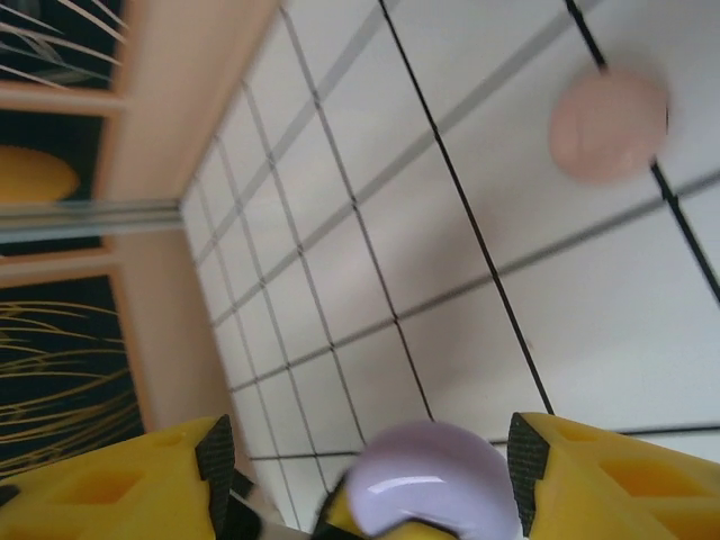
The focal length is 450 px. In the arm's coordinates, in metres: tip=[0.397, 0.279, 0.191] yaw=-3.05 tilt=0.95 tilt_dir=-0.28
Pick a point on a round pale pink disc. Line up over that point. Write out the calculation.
Round pale pink disc: at (608, 124)
Where the gripper would land: (677, 306)
Offset right in the image ≈ -0.025 m
Offset up in the image ≈ 0.080 m
Image right, in the arm's axes = (cos(yaw), sin(yaw)) = (cos(-3.05), sin(-3.05)) = (-0.996, -0.091)
Image up, in the arm's axes = (-sin(yaw), cos(yaw)) = (0.091, -0.996)
Move = offset right × image right + offset up × image up = -0.025 × (-0.996, -0.091) + 0.080 × (0.091, -0.996) = (0.032, -0.077) m
Target = tip + move = (0.397, 0.279) + (0.032, -0.077) = (0.429, 0.202) m
Distance to move = √(0.032² + (-0.077)²) = 0.083 m
Lined up to begin with (within 0.02 m)? 0.083 ≥ 0.02, so no
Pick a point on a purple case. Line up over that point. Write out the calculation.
Purple case: at (432, 478)
Where the gripper would land: (677, 306)
Offset right in the image ≈ -0.004 m
Offset up in the image ≈ -0.022 m
Image right, in the arm's axes = (cos(yaw), sin(yaw)) = (cos(-3.05), sin(-3.05)) = (-0.996, -0.091)
Image up, in the arm's axes = (-sin(yaw), cos(yaw)) = (0.091, -0.996)
Move = offset right × image right + offset up × image up = -0.004 × (-0.996, -0.091) + (-0.022) × (0.091, -0.996) = (0.002, 0.022) m
Target = tip + move = (0.397, 0.279) + (0.002, 0.022) = (0.399, 0.301) m
Distance to move = √(0.002² + 0.022²) = 0.022 m
Lined up to begin with (within 0.02 m)? 0.022 ≥ 0.02, so no
